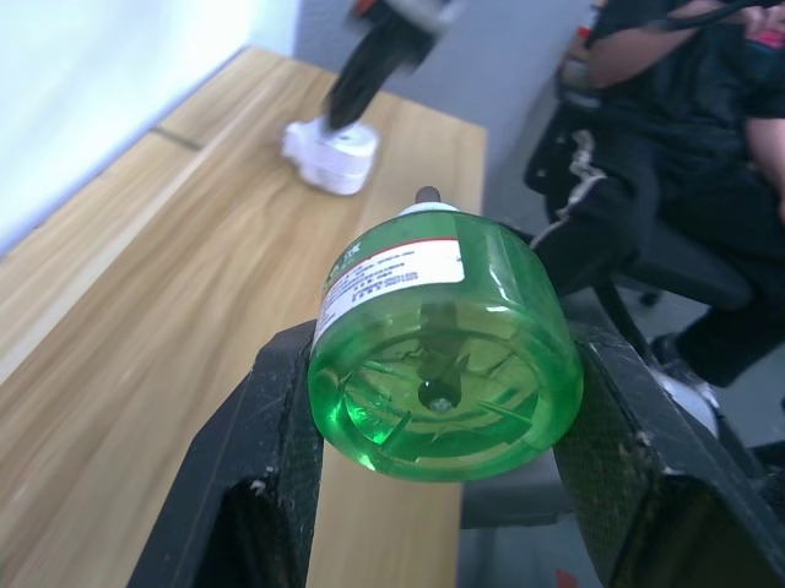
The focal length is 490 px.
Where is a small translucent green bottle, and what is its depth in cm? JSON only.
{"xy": [442, 355], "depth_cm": 7.2}
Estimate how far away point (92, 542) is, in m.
0.218
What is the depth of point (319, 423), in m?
0.078
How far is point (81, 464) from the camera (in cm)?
23.5
